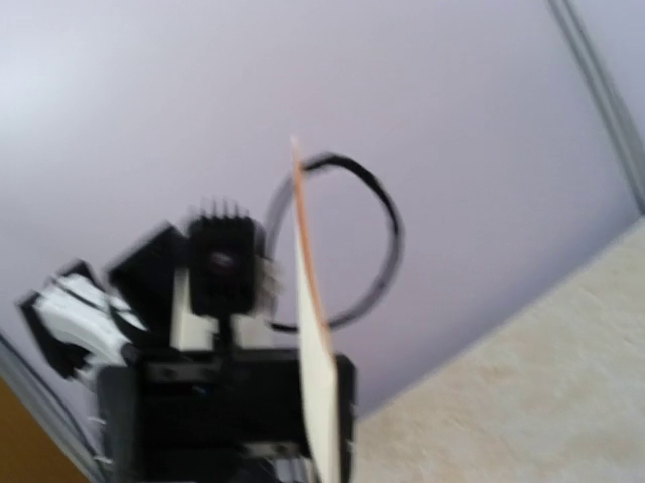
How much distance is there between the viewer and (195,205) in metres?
0.704

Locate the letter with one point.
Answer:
(310,352)

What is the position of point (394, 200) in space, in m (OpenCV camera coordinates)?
(0.113, -0.061, 0.750)

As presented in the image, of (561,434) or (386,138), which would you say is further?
(386,138)

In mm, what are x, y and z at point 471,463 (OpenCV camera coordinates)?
(178, 257, 554)

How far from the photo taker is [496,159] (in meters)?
0.764

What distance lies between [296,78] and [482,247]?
0.381 meters

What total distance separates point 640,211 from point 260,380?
83.7cm

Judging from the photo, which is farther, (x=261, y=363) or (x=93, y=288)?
(x=93, y=288)

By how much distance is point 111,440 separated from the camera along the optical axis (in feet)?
0.635

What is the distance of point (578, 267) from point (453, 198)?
270 mm

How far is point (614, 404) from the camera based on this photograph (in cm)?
50.3

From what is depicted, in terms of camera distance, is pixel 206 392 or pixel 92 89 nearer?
pixel 206 392

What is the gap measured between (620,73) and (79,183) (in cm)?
82.3

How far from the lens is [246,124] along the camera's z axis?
2.291 ft

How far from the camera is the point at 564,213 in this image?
799 millimetres

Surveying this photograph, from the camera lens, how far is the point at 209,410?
247mm

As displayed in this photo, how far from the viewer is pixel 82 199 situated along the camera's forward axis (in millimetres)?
680
